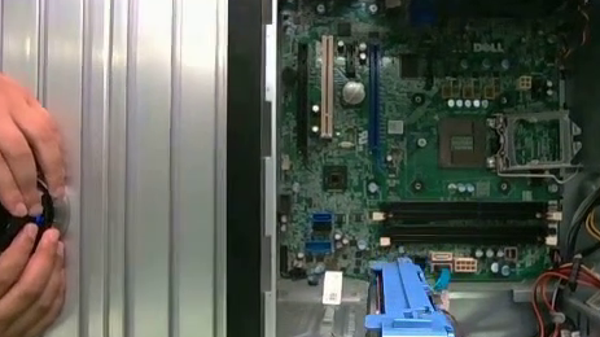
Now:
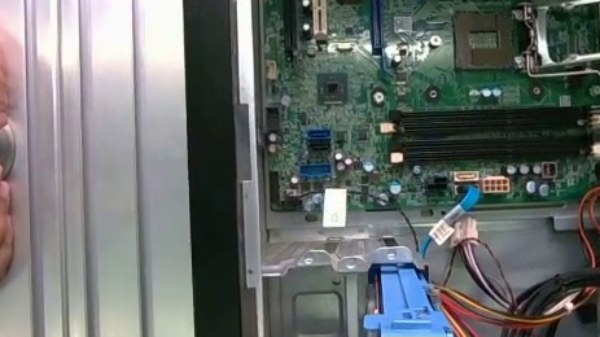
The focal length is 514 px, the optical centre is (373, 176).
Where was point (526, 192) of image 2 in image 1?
[491, 271]
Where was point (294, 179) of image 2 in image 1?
[300, 254]
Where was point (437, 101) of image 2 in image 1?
[421, 192]
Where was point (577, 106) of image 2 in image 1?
[536, 202]
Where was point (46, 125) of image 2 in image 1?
[95, 194]
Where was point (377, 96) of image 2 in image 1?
[372, 186]
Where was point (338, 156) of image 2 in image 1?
[337, 236]
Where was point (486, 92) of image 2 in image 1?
[462, 187]
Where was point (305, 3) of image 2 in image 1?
[314, 108]
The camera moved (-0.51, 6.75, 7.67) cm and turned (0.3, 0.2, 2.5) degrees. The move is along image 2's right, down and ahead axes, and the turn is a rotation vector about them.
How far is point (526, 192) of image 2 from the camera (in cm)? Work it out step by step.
Same point in image 1: (491, 271)
Lens distortion: small
Corrected for the turn = (491, 271) rotated by (-0.3, -0.2, -2.5) degrees = (493, 269)
Parallax in y = 269 − 192 = 77 px
Pixels from centre = 269 − 176 = 93 px
Depth = (focal length × move down − pixels from centre × move ahead) / parallax = (514 × 6.75 − 93 × 7.67) / 77 = (3469.5 − 713.31) / 77 = 2756.19 / 77 = 35.8 cm
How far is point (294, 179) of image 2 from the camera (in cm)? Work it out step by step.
Same point in image 1: (300, 254)
Lens distortion: small
Corrected for the turn = (300, 254) rotated by (-0.3, -0.2, -2.5) degrees = (302, 260)
Parallax in y = 260 − 179 = 81 px
Pixels from centre = 260 − 176 = 84 px
Depth = (focal length × move down − pixels from centre × move ahead) / parallax = (514 × 6.75 − 84 × 7.67) / 81 = (3469.5 − 644.28) / 81 = 2825.22 / 81 = 34.9 cm
